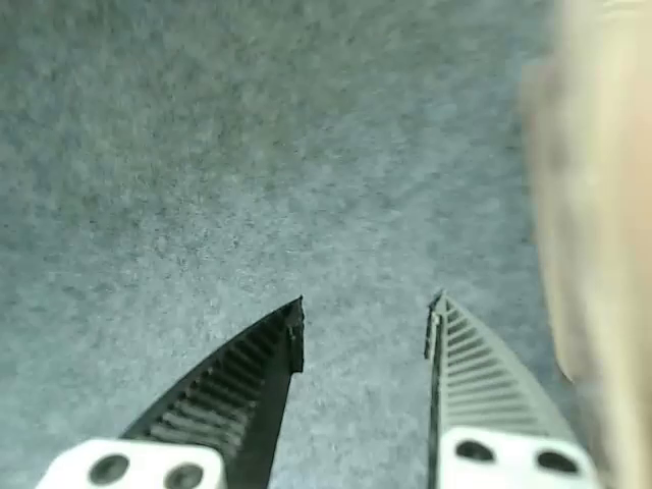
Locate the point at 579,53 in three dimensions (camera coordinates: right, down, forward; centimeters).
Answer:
(9.3, -7.0, 17.0)

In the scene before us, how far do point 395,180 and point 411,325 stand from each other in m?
0.063

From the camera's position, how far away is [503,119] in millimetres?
181

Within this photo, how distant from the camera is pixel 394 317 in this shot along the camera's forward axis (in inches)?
7.95

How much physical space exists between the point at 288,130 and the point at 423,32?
0.065m

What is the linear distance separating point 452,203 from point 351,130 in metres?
0.051

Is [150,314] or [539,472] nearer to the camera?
[539,472]

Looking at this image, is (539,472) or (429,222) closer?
(539,472)

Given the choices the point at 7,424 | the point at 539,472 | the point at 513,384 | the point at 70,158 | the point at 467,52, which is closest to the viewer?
the point at 539,472

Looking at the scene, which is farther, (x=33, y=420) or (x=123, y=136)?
(x=33, y=420)

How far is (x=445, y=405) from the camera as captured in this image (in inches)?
3.48

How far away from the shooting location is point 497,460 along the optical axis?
7.2 centimetres

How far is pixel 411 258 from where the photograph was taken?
0.196 m

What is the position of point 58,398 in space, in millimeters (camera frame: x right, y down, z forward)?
(-135, 78, 233)

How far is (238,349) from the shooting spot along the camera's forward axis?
0.109m

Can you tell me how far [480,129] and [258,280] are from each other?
4.45 inches

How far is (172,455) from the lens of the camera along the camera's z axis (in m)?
0.075

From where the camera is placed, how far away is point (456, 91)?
0.181m

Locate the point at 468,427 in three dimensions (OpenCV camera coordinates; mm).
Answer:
(24, 32, 80)

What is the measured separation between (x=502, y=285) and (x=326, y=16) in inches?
5.13

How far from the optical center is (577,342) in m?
0.192

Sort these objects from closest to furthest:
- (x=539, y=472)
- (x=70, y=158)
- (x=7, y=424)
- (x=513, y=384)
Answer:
(x=539, y=472) → (x=513, y=384) → (x=70, y=158) → (x=7, y=424)

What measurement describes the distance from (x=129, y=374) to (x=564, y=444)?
20.3cm
